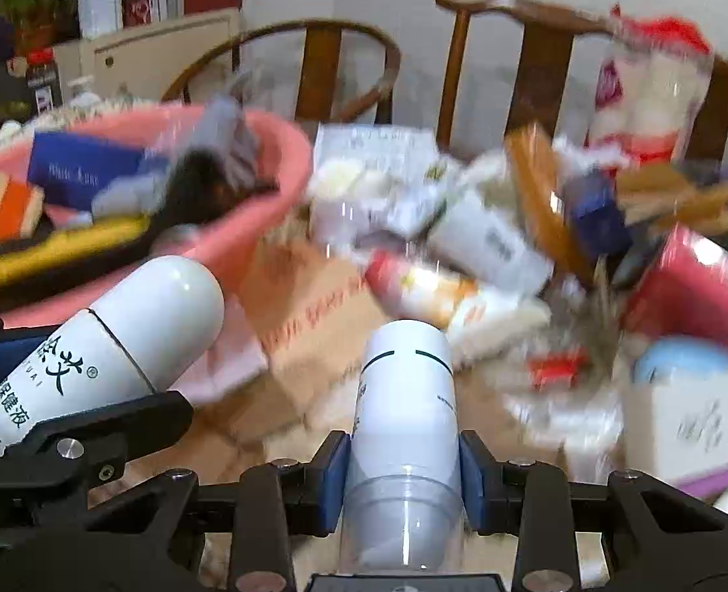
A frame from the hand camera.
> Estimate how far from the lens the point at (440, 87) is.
1.361 m
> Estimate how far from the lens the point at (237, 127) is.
0.316 m
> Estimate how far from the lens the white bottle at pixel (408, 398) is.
0.128 m
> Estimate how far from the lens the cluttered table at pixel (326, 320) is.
0.309 m
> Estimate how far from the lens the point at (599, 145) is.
0.482 m
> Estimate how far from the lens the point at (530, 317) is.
0.299 m
